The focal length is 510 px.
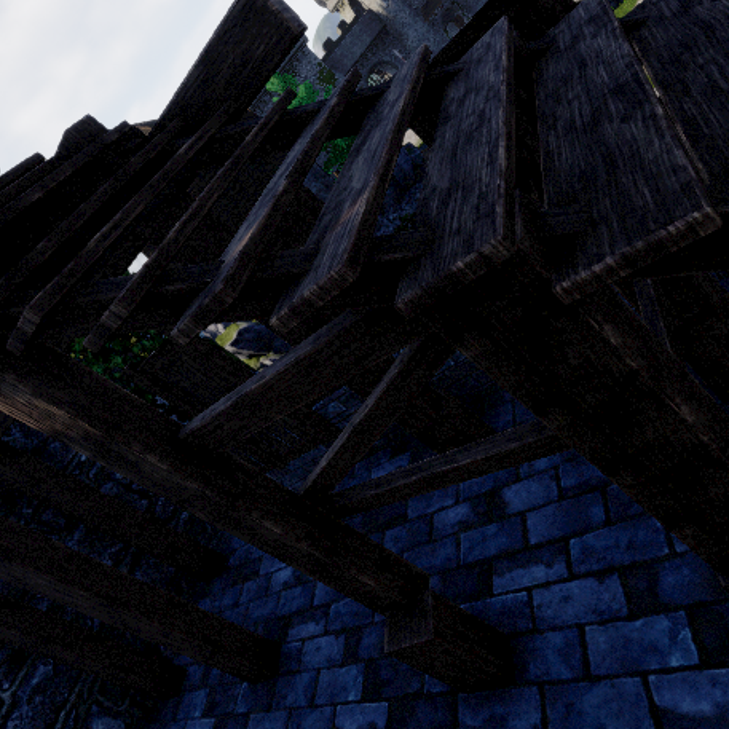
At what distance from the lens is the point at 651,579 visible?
311 cm

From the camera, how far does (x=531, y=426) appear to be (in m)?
2.18

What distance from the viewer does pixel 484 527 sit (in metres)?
4.21

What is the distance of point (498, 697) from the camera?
3369mm

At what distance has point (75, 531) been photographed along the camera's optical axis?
6.67 meters

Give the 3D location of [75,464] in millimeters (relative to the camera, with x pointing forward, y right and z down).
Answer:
(6950, -3961, 1348)

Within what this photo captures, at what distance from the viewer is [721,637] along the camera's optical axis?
273 cm

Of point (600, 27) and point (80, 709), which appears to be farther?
point (80, 709)

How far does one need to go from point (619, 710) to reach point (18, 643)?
5.87 meters

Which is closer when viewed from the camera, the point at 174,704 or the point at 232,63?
the point at 232,63

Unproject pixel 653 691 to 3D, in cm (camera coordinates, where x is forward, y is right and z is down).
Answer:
(281, 148, 167)

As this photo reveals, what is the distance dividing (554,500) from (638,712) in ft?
4.42

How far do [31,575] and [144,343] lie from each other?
4.59 meters

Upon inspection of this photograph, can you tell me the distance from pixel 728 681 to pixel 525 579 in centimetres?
125

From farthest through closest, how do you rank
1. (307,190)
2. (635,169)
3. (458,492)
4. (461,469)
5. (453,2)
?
(453,2) > (458,492) > (307,190) > (461,469) > (635,169)

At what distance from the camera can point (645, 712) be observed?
2.77 metres

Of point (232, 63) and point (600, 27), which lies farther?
point (232, 63)

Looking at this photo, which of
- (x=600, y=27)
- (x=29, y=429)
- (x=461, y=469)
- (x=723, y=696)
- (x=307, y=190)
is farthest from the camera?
(x=29, y=429)

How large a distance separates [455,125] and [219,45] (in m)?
1.83

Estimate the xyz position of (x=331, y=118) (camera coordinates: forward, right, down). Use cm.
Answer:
(217, -15, -109)

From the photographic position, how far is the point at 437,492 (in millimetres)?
4851

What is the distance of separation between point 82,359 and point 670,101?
7.92m

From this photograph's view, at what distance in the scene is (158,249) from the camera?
1714 millimetres
